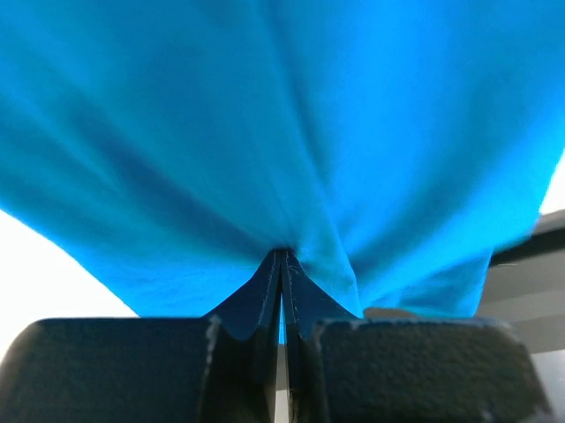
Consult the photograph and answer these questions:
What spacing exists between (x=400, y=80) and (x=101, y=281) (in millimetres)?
139

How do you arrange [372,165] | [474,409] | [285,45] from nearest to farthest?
[474,409], [285,45], [372,165]

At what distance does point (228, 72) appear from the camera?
0.317 feet

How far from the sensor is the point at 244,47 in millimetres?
91

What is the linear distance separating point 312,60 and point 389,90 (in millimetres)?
25

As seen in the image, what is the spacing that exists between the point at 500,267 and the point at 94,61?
0.567 ft

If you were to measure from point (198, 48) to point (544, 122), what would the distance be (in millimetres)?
104

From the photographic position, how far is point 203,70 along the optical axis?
3.81 inches

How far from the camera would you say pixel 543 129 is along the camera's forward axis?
0.105 meters

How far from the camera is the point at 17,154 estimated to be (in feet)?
0.367

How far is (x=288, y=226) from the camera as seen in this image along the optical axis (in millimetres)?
134

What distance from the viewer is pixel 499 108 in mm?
104

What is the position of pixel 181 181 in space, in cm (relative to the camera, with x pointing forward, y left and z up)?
(12.2, 3.5, 1.3)

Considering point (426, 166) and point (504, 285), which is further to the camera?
point (504, 285)

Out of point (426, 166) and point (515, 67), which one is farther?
point (426, 166)

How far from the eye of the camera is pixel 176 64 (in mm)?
96

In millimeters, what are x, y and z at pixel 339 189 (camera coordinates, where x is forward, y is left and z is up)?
(125, -21, 11)

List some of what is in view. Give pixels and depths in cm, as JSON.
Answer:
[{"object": "blue fabric", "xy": [291, 159], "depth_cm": 11.4}]
